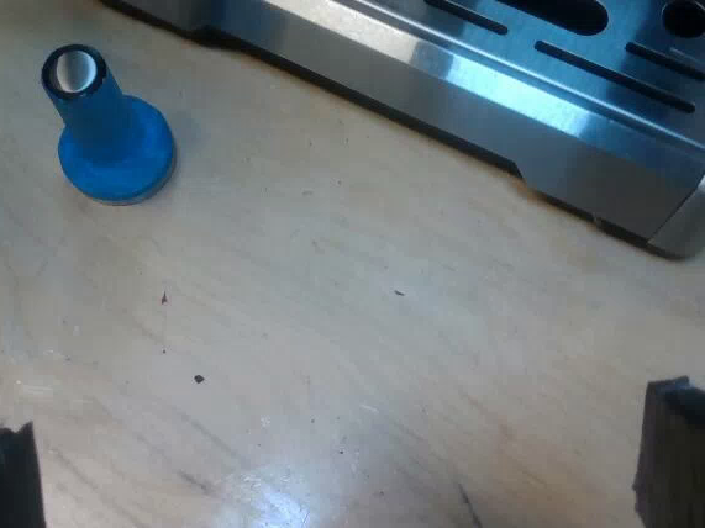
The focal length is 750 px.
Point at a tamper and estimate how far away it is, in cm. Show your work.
Location: (108, 128)
Edge pixels: (41, 74), (158, 189)
Size in the image = sqrt((158 - 41)^2 + (189 - 74)^2) = 164 px
True size ≈ 7.2 cm
Distance from the camera = focal length * true size / size in the image = 750 * 7.2 / 164 = 32.9 cm
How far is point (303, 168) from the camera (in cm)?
34.9
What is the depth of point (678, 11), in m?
0.309
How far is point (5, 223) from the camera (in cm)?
34.1
